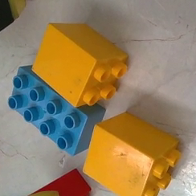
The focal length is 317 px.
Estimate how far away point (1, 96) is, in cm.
25.5
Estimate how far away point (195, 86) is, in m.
0.17
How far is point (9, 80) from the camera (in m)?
0.25
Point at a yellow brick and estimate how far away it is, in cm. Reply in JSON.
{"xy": [131, 157], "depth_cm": 16.1}
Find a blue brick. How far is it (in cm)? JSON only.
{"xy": [52, 108], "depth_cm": 20.0}
